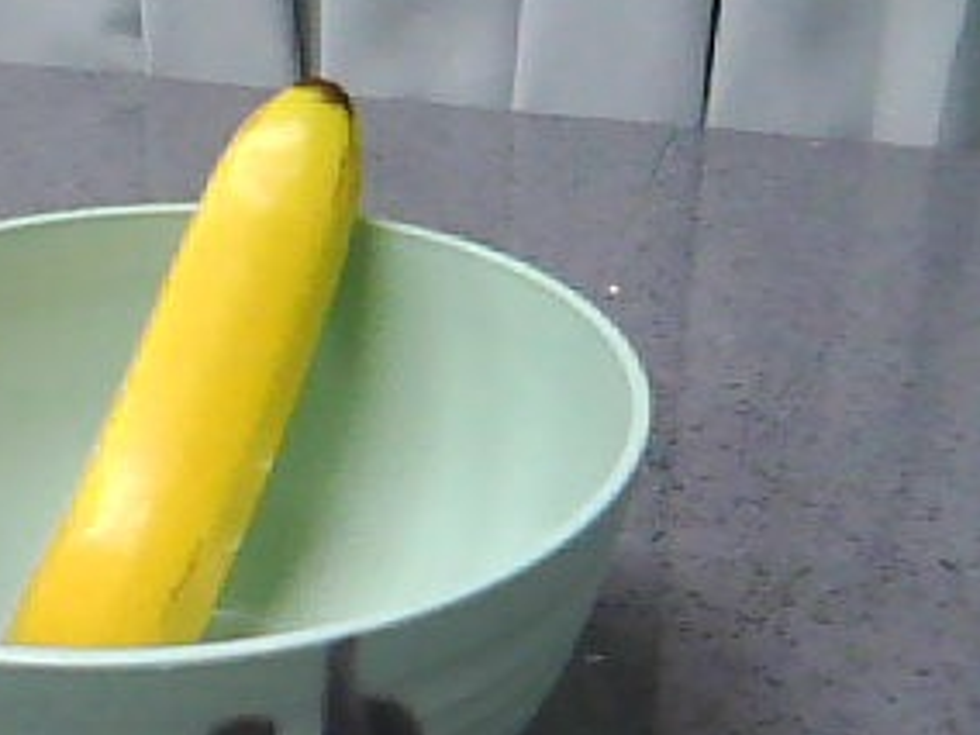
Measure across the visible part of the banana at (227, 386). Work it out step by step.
Real size ≈ 3.9 cm
Opposite edges: (140, 348), (292, 415)
Size in the image = √((292 - 140)² + (415 - 348)²) = 166 px
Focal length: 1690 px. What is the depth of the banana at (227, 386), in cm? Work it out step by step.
Depth = focal length · real size / size in the image = 1690 · 3.9 / 166 = 39.7 cm
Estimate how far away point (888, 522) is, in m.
0.484
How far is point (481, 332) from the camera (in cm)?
40.7
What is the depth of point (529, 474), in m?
0.391
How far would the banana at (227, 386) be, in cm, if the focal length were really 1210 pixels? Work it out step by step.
Depth = focal length · real size / size in the image = 1210 · 3.9 / 166 = 28.4 cm
